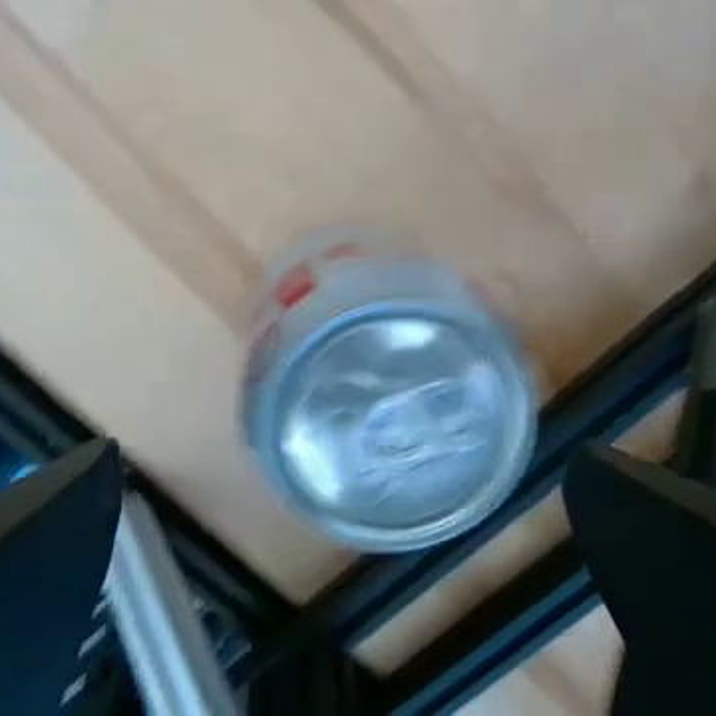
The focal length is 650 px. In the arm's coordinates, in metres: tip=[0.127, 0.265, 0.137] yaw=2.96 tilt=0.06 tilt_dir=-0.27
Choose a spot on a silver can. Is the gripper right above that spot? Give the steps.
Silver can: at (386, 414)
Going straight down, the gripper lands at: (353, 409)
Offset right in the picture ≈ 0.006 m
Offset up in the picture ≈ -0.001 m
Picture right, in the arm's axes = (cos(yaw), sin(yaw)) = (cos(2.96), sin(2.96)) = (-0.984, 0.181)
Picture up, in the arm's axes = (-sin(yaw), cos(yaw)) = (-0.181, -0.984)
Move = offset right × picture right + offset up × picture up = 0.006 × (-0.984, 0.181) + (-0.001) × (-0.181, -0.984) = (-0.006, 0.002) m
Goal = tip + move = (0.127, 0.265) + (-0.006, 0.002) = (0.121, 0.267) m
Length of the move = √((-0.006)² + 0.002²) = 0.006 m
Lined up (within 0.02 m)? 0.006 < 0.02, so yes
